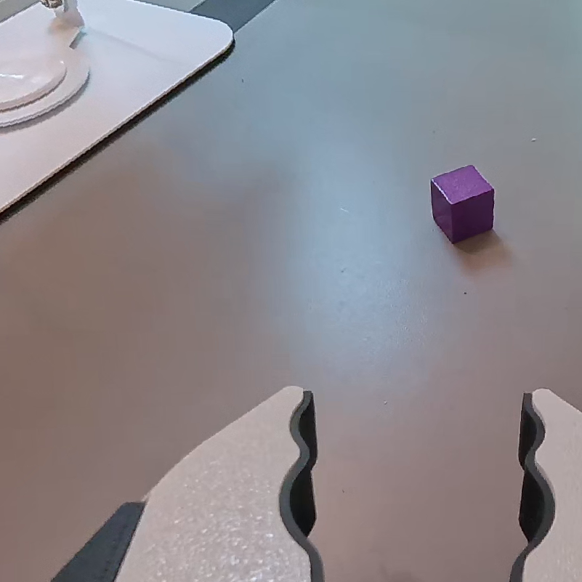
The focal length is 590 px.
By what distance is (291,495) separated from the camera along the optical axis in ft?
0.305

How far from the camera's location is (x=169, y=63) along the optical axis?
0.411 metres

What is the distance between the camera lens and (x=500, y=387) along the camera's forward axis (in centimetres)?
19.8

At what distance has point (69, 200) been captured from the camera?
13.36 inches

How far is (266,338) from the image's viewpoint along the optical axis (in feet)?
0.796

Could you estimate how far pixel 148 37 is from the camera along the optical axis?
44.1 cm

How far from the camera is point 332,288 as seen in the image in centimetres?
25.4
